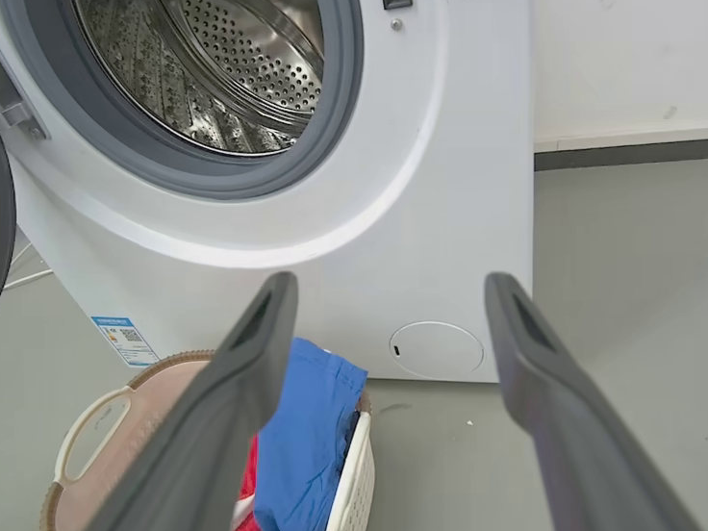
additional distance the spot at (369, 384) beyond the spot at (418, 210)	22.8 cm
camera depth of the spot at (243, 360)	8.5 cm
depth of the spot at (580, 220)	85.7 cm
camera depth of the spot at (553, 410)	7.7 cm
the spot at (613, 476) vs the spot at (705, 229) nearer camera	the spot at (613, 476)
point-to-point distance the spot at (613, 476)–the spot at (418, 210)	39.2 cm
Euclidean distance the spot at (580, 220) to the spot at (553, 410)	87.7 cm
